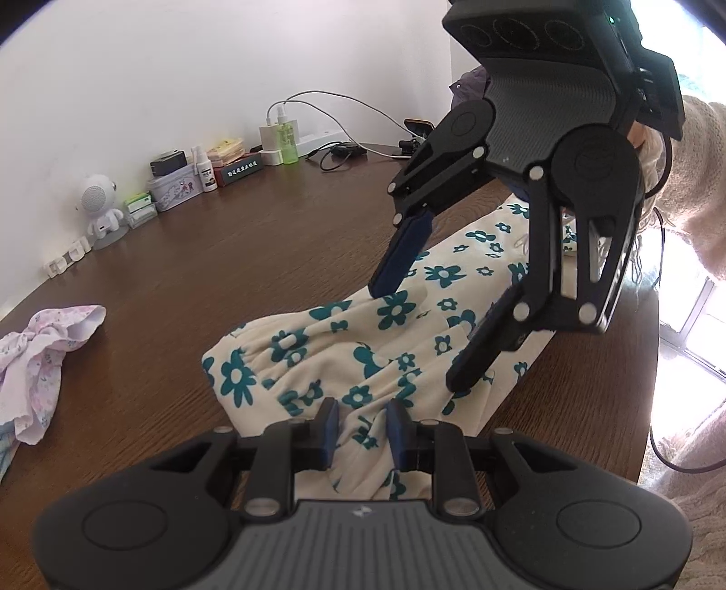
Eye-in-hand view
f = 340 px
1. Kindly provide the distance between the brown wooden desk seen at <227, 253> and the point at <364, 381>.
About 25.8cm.
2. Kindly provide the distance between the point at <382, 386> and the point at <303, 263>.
About 18.1cm.
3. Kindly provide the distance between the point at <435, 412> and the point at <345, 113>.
About 91.1cm.
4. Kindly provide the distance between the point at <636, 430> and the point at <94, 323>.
About 47.1cm.
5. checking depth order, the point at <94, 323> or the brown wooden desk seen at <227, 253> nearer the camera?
The point at <94, 323>.
